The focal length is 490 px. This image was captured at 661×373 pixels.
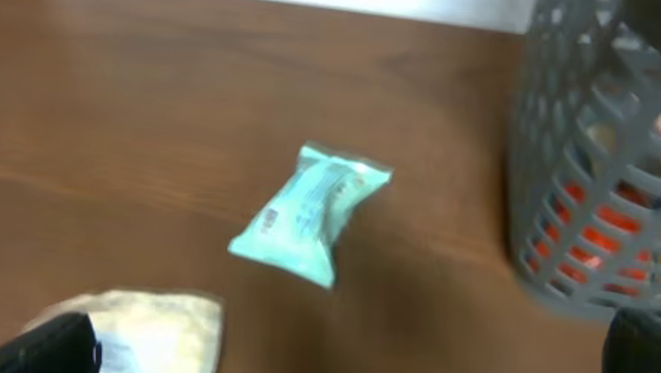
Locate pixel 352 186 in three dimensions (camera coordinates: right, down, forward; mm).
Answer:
(18, 0, 406)

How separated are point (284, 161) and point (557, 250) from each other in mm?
253

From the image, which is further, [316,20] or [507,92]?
[316,20]

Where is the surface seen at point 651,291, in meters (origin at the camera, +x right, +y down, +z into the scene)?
(0.194, 0.063, 0.296)

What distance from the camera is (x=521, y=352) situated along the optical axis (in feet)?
1.171

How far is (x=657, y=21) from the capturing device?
17.3 centimetres

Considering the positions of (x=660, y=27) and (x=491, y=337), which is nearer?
(x=660, y=27)

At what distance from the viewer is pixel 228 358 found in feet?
1.142

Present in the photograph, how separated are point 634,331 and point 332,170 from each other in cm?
33.4

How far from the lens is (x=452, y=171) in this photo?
462mm

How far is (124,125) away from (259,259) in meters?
0.215

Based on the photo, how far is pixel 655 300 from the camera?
0.307 metres

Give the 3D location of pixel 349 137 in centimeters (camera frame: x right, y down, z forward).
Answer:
(1.8, -5.0, 48.7)

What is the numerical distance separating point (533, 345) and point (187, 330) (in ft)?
0.818

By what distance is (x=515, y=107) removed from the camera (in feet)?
1.423

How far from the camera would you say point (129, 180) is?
445mm

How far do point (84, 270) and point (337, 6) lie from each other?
1.444 ft

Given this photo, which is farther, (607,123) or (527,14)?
(527,14)

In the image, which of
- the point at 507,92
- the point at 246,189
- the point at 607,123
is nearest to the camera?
the point at 607,123

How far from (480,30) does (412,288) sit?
1.230ft

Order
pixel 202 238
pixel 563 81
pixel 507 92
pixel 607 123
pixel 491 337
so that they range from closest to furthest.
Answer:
1. pixel 607 123
2. pixel 563 81
3. pixel 491 337
4. pixel 202 238
5. pixel 507 92

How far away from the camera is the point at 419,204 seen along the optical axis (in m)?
0.437

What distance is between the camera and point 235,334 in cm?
35.9
